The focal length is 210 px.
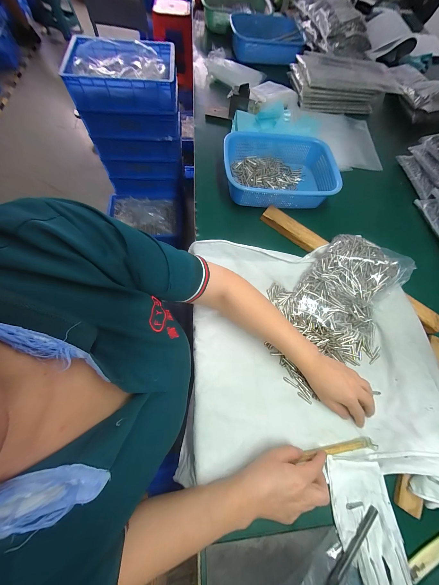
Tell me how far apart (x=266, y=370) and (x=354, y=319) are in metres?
0.21

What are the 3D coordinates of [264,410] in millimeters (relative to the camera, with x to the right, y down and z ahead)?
(81, 209, 369)

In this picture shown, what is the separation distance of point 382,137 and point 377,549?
1448 mm

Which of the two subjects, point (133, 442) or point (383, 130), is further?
point (383, 130)

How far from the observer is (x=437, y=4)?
1.13 m

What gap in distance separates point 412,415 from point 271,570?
12.62 inches

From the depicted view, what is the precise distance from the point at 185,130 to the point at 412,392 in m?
1.96

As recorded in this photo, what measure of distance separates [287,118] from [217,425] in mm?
857

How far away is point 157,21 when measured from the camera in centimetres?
164.9

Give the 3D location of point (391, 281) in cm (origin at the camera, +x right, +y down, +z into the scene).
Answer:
(35.4, -2.2, 42.7)

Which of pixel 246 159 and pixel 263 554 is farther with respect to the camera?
pixel 246 159

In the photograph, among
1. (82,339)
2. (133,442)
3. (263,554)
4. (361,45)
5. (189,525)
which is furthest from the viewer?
(361,45)

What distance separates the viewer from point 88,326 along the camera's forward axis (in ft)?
0.55

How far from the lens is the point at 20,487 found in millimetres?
136

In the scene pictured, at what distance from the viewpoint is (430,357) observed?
0.39 metres

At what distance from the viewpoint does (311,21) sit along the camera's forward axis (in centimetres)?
81.7

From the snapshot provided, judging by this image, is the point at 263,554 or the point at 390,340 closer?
the point at 263,554

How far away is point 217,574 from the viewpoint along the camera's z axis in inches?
11.34

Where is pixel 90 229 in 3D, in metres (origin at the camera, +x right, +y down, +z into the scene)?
(-0.120, -0.059, 0.194)

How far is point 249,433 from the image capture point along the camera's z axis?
349mm

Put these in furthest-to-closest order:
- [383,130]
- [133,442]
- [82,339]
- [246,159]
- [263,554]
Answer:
[383,130] → [246,159] → [263,554] → [133,442] → [82,339]

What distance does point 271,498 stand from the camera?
27.4cm

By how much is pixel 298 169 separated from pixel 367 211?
26.6 centimetres
